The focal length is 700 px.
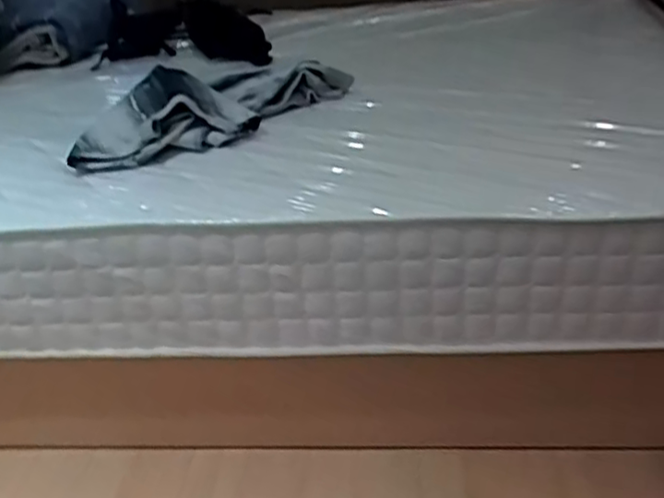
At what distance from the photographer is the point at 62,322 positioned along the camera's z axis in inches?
43.67

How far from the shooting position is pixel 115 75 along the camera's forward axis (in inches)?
64.40

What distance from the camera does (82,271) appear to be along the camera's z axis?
3.482 ft

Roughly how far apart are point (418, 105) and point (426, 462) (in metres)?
0.614

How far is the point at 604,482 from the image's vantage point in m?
1.140

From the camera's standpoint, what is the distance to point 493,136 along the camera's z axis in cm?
108.1

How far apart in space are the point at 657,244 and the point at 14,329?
3.188 feet

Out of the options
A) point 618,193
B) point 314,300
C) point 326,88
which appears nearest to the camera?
point 618,193

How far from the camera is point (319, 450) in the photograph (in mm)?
1201

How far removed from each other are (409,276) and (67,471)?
71.9 centimetres

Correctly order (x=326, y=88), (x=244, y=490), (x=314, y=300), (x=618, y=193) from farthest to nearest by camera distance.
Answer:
(x=326, y=88)
(x=244, y=490)
(x=314, y=300)
(x=618, y=193)

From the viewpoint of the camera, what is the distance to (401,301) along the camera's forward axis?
1011mm

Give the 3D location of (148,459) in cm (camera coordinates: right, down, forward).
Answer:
(-32.1, 37.0, 122.6)

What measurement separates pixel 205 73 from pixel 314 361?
0.912 metres

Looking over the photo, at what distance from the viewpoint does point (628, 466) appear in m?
1.153

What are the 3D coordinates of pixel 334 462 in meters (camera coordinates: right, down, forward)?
(0.004, 0.367, 1.199)

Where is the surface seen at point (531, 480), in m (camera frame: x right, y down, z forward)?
(0.327, 0.378, 1.144)

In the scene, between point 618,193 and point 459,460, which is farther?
point 459,460

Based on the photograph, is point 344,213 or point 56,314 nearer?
point 344,213

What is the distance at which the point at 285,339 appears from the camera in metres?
1.079

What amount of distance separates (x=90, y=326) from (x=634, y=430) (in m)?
0.887

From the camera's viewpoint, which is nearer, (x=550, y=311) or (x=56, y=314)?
(x=550, y=311)

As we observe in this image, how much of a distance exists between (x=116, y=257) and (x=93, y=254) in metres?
0.036
